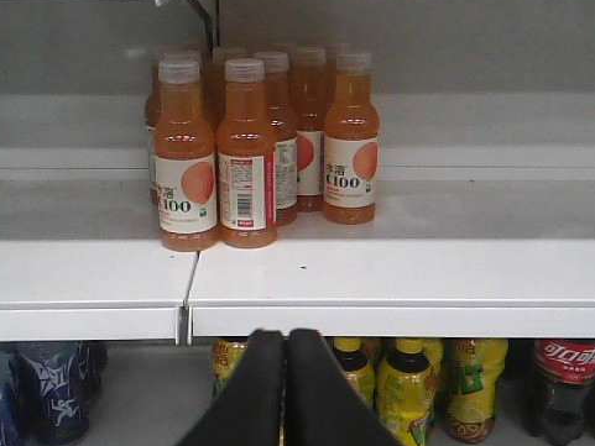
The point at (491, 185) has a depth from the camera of 87 cm.
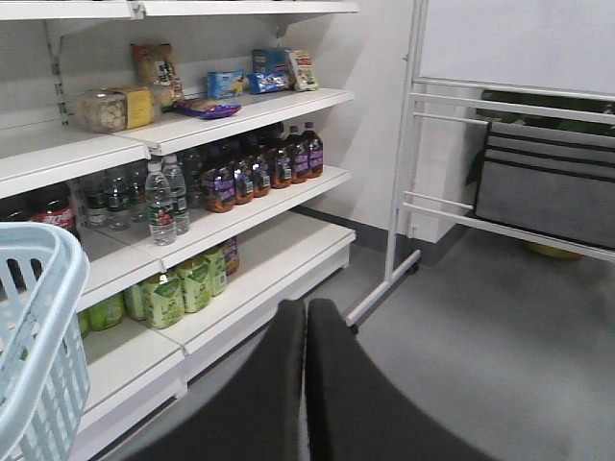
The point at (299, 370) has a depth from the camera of 9 cm.
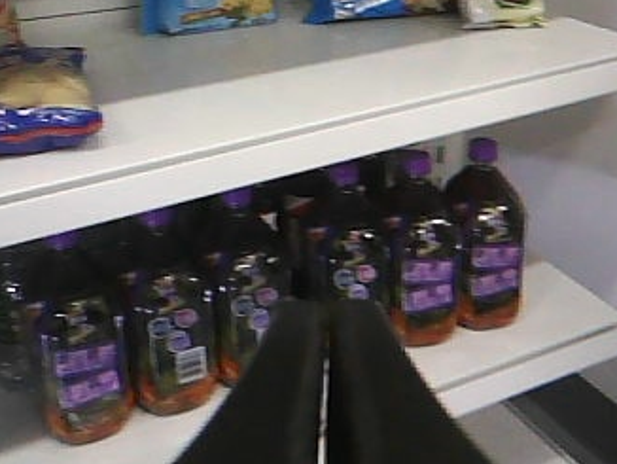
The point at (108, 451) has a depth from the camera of 87 cm.
